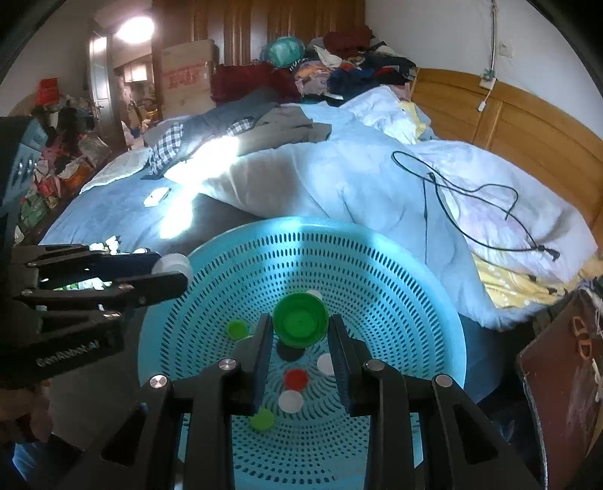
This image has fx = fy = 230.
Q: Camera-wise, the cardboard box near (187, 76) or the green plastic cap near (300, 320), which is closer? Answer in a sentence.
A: Of the cardboard box near (187, 76) and the green plastic cap near (300, 320), nearest the camera position is the green plastic cap.
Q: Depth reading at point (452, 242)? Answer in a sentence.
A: Point (452, 242) appears at a camera distance of 35cm.
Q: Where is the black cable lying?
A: On the bedding
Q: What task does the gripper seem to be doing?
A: Sorting or moving bottle caps
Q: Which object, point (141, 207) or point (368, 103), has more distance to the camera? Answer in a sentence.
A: Between point (141, 207) and point (368, 103), the more distant from the lens is point (368, 103).
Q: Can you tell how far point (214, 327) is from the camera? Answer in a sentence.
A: From where the picture was taken, point (214, 327) is about 32cm away.
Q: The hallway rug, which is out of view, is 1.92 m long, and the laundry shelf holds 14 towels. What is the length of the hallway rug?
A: The hallway rug is 1.92 m long.
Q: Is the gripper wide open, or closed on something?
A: Closed on something
